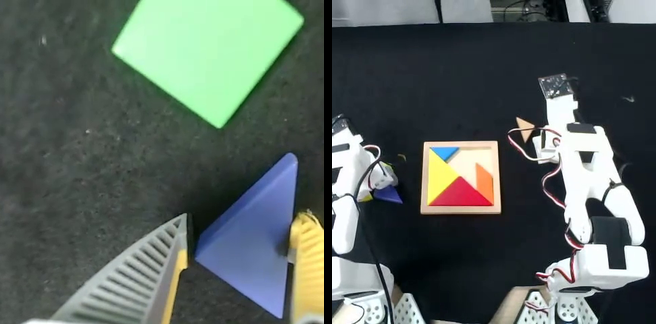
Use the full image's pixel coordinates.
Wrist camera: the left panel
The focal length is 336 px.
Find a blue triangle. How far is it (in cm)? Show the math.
Pixel: (251, 245)
Opposite edges: (204, 231), (288, 235)
Apparent size = sqrt((288 - 204)^2 + (235 - 231)^2) = 84 px
Real size: about 2.8 cm
Depth = focal length * real size / apparent size = 336 * 2.8 / 84 = 11.2 cm
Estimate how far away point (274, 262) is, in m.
0.112
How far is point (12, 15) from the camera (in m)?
0.087
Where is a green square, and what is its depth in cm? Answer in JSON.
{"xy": [206, 52], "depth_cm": 8.3}
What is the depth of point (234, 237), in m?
0.107
